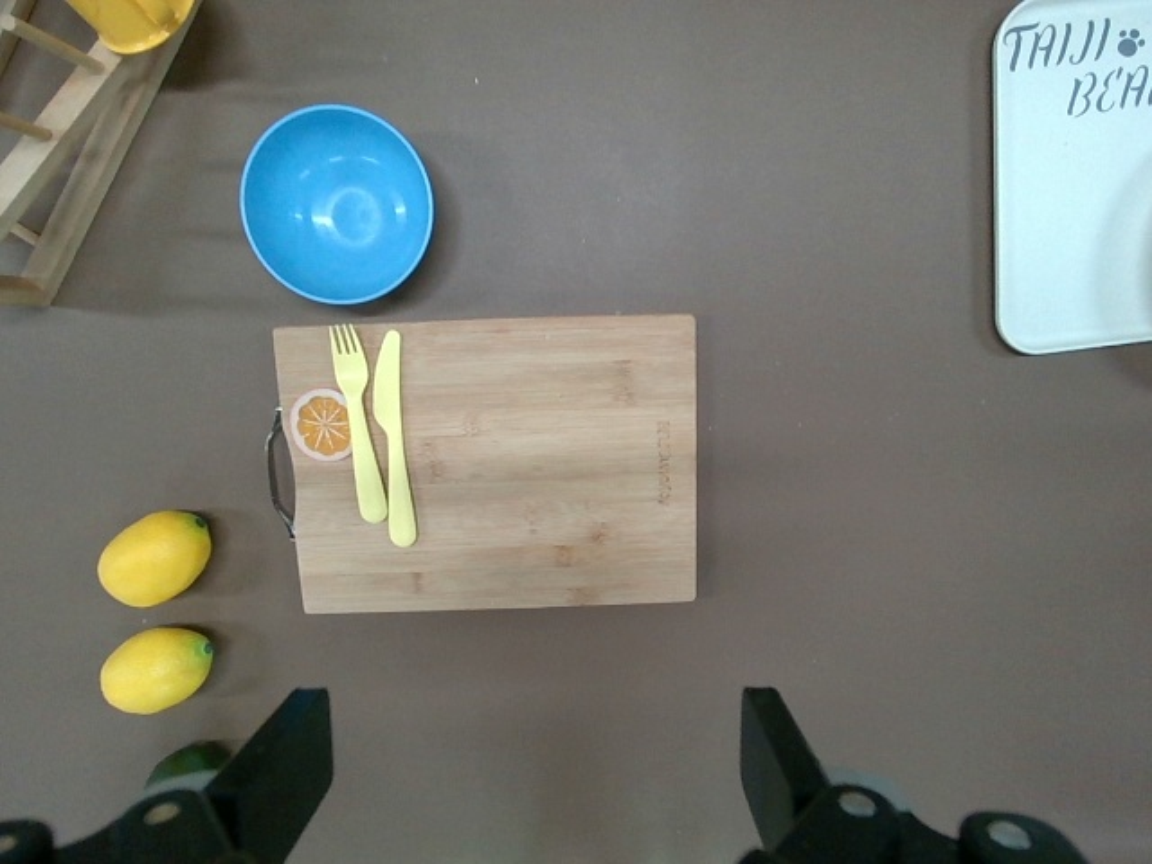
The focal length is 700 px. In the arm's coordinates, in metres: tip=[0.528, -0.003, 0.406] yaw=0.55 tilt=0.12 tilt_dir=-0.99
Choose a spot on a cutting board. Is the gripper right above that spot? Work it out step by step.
Cutting board: pixel (549, 427)
Spot straight below the gripper: (566, 413)
Offset right in the picture ≈ -0.014 m
Offset up in the picture ≈ -0.011 m
Picture right, in the arm's axes = (cos(yaw), sin(yaw)) = (cos(0.55), sin(0.55)) = (0.853, 0.523)
Picture up, in the arm's axes = (-sin(yaw), cos(yaw)) = (-0.523, 0.853)
Move = offset right * picture right + offset up * picture up = -0.014 * (0.853, 0.523) + (-0.011) * (-0.523, 0.853) = (-0.006, -0.017) m
Target = tip + move = (0.528, -0.003) + (-0.006, -0.017) = (0.522, -0.020) m
Distance to move = sqrt((-0.006)^2 + (-0.017)^2) = 0.018 m
Lined up (within 0.02 m)? 0.018 < 0.02, so yes
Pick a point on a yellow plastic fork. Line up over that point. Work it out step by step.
Yellow plastic fork: pixel (350, 360)
Spot straight below the gripper: (566, 413)
Offset right in the picture ≈ -0.166 m
Offset up in the picture ≈ 0.047 m
Picture right, in the arm's axes = (cos(yaw), sin(yaw)) = (cos(0.55), sin(0.55)) = (0.853, 0.523)
Picture up, in the arm's axes = (-sin(yaw), cos(yaw)) = (-0.523, 0.853)
Move = offset right * picture right + offset up * picture up = -0.166 * (0.853, 0.523) + 0.047 * (-0.523, 0.853) = (-0.166, -0.047) m
Target = tip + move = (0.528, -0.003) + (-0.166, -0.047) = (0.362, -0.050) m
Distance to move = sqrt((-0.166)^2 + (-0.047)^2) = 0.173 m
Lined up before moving (within 0.02 m)? 0.173 >= 0.02, so no
